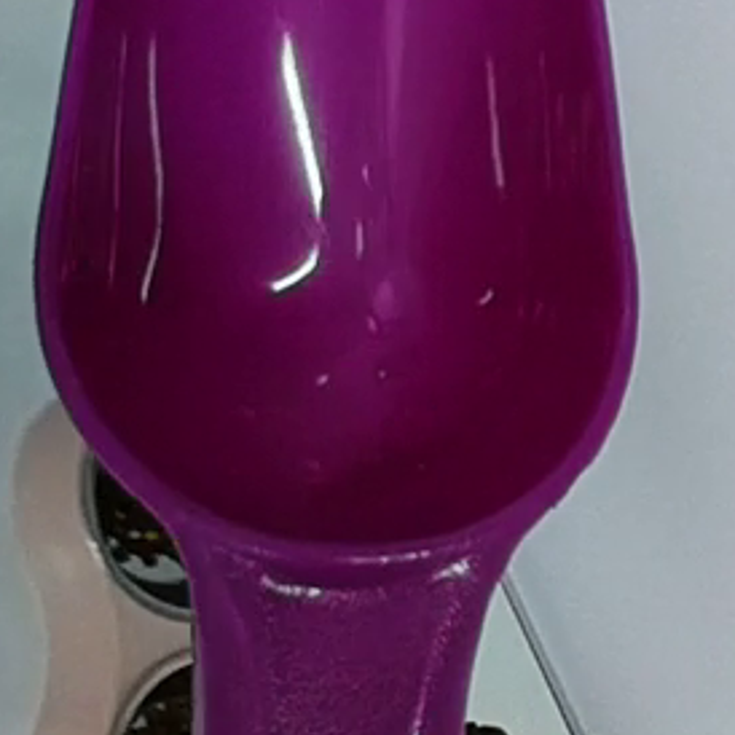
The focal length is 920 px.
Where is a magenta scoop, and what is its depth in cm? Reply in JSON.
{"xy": [336, 218], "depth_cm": 11.6}
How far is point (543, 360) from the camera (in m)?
0.09
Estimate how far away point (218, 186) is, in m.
0.11
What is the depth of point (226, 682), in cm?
6.9
